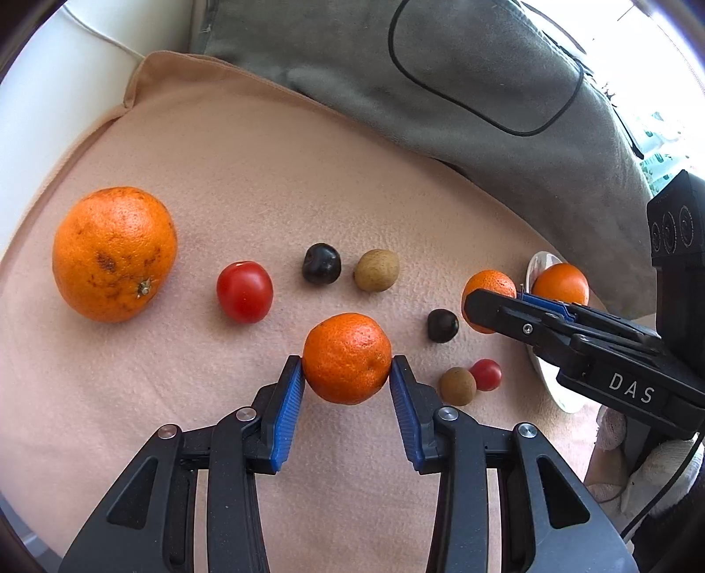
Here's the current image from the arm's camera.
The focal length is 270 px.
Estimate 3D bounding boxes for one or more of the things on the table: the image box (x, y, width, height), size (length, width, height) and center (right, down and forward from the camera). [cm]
1. red cherry tomato: [216, 261, 57, 63], [2.8, 2.7, 2.4], [-5.7, 0.5, 13.5] cm
2. black round fruit: [302, 243, 39, 42], [2.2, 2.1, 1.6], [-1.9, -1.3, 16.2] cm
3. brown longan fruit: [353, 249, 47, 43], [2.5, 2.4, 2.1], [1.4, -0.9, 17.2] cm

